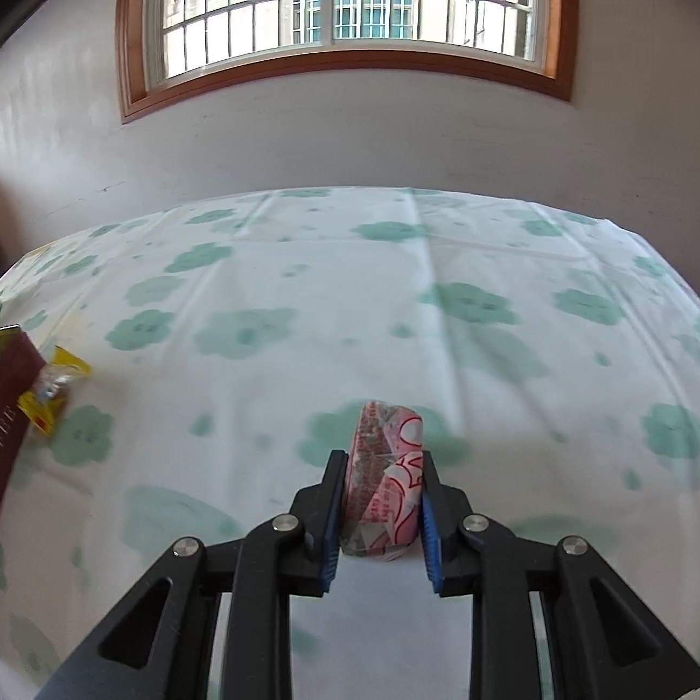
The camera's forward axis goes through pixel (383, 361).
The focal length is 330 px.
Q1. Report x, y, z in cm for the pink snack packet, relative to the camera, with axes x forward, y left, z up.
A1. [9.3, -0.2, -3.1]

